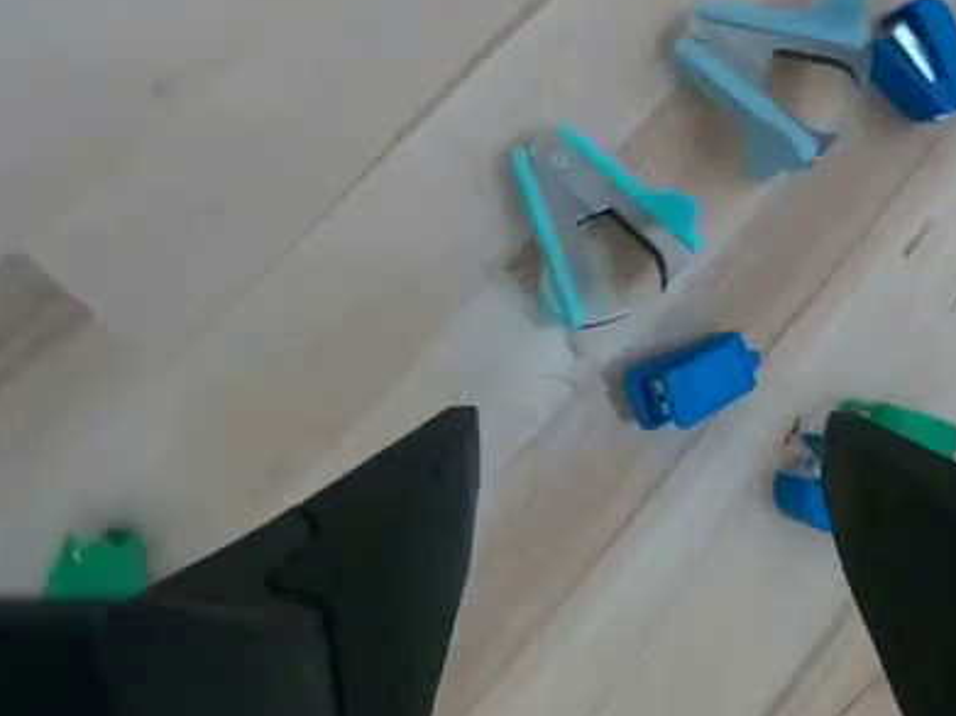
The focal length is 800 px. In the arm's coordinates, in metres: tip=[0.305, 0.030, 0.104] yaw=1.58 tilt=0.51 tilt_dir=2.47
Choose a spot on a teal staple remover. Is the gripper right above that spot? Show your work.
Teal staple remover: pixel (737, 35)
Spot straight below the gripper: (474, 385)
Gap right in the picture ≈ 0.073 m
Gap up in the picture ≈ 0.101 m
Picture right, in the arm's axes = (cos(yaw), sin(yaw)) = (cos(1.58), sin(1.58)) = (-0.009, 1.000)
Picture up, in the arm's axes = (-sin(yaw), cos(yaw)) = (-1.000, -0.009)
Move = gap right × picture right + gap up × picture up = 0.073 × (-0.009, 1.000) + 0.101 × (-1.000, -0.009) = (-0.102, 0.072) m
New position = tip + move = (0.305, 0.030) + (-0.102, 0.072) = (0.203, 0.102) m
Distance to move = √((-0.102)² + 0.072²) = 0.125 m
Lined up (within 0.02 m)? 0.125 ≥ 0.02, so no
